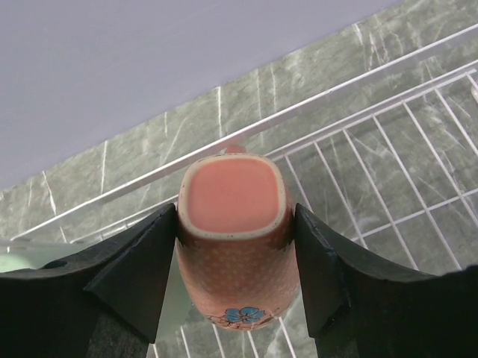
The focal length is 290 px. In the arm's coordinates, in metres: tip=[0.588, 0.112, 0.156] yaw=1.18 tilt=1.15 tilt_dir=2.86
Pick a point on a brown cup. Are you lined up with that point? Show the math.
Brown cup: pixel (233, 246)
Where the gripper would land if lowered vertically: (234, 213)
Offset right in the image ≈ 0.007 m
Offset up in the image ≈ -0.017 m
Image right, in the arm's axes = (cos(yaw), sin(yaw)) = (cos(1.18), sin(1.18)) = (0.381, 0.925)
Image up, in the arm's axes = (-sin(yaw), cos(yaw)) = (-0.925, 0.381)
Move = offset right × image right + offset up × image up = 0.007 × (0.381, 0.925) + (-0.017) × (-0.925, 0.381) = (0.018, 0.000) m
Target = tip + move = (0.588, 0.112) + (0.018, 0.000) = (0.606, 0.112) m
Length of the move = √(0.018² + 0.000²) = 0.018 m
Lined up (within 0.02 m)? 0.018 < 0.02, so yes
